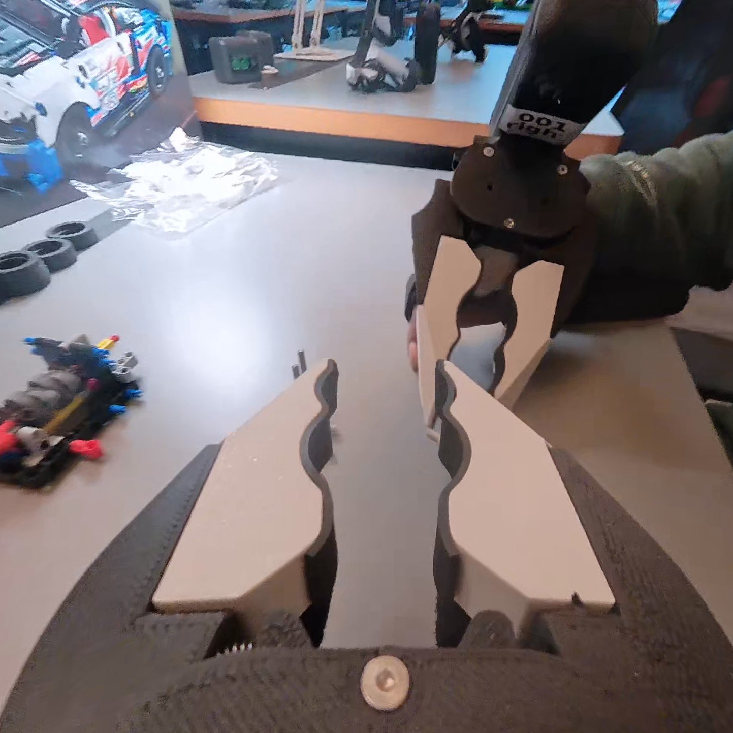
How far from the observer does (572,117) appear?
192 mm

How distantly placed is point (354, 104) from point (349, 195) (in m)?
0.209

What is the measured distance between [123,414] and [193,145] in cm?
50.3

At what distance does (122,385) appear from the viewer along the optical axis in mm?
286

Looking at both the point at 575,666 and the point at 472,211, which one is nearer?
the point at 575,666

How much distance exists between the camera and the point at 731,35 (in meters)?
0.847

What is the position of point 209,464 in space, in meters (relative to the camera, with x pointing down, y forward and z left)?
(0.022, 0.089, 0.034)

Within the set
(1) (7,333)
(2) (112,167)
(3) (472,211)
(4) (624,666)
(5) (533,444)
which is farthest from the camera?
(2) (112,167)

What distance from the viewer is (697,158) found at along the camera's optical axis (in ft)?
1.089

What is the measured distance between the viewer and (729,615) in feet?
0.564

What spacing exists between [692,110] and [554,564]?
123.1cm

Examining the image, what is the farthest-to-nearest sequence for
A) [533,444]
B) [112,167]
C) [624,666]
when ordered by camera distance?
[112,167]
[533,444]
[624,666]

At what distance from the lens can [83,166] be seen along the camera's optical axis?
1.793 ft

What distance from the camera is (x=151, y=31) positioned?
1.897ft

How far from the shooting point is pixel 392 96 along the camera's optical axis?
749 mm

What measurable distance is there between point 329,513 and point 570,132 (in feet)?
0.726

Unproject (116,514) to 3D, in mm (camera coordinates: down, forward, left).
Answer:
(80, 219, 132)

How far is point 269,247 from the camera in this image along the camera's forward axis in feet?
1.499

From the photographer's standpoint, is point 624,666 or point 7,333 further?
point 7,333

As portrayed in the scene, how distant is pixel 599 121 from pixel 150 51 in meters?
0.637

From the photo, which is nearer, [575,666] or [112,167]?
[575,666]

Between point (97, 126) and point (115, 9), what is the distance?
12.8cm

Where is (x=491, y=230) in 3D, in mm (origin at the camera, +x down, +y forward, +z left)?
(-72, 224, -68)
